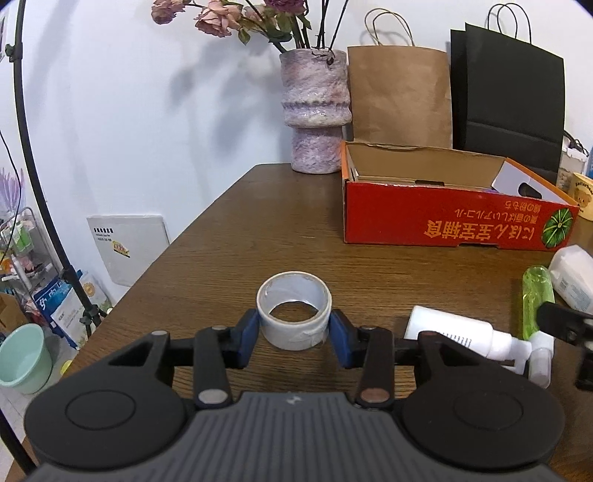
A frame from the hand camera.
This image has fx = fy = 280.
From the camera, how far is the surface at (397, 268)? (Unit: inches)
Depth: 10.0 in.
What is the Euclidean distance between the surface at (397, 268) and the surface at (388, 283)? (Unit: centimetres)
Roughly 2.6 cm.
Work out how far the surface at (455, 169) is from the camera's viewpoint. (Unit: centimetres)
Maybe 43.1 cm.
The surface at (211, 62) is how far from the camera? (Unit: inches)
About 20.8 in.
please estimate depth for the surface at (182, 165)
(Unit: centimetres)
Somewhere near 68.9 cm.
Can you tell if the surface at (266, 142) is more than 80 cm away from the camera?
No
